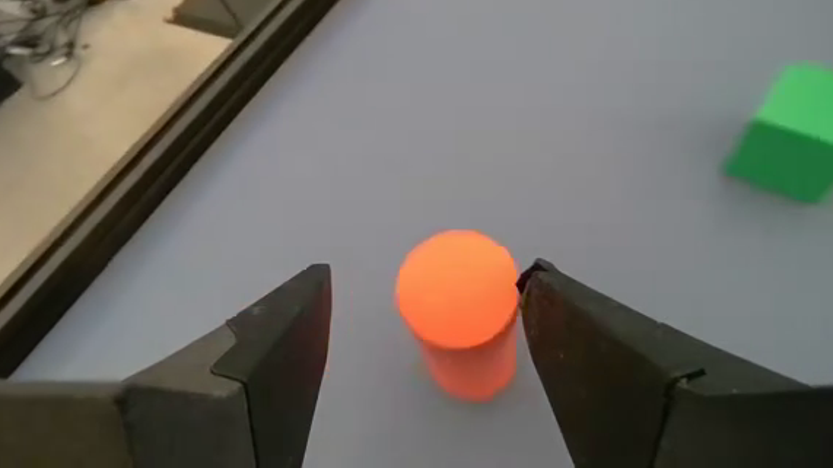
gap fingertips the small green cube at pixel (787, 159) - 14 cm
